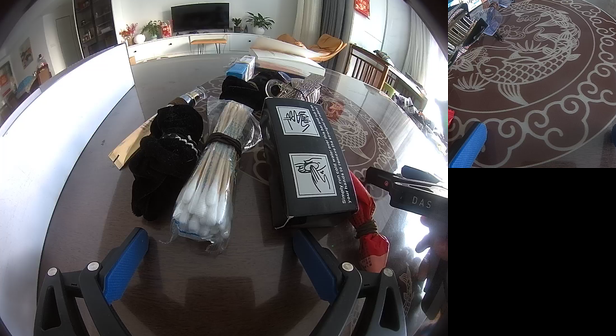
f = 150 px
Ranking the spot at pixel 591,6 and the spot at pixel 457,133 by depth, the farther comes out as the spot at pixel 591,6.
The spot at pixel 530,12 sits 253 mm from the camera.
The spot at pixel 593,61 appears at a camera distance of 172 mm.
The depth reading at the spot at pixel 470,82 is 171 mm.
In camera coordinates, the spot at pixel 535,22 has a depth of 231 mm.
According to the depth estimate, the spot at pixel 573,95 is 148 mm from the camera.
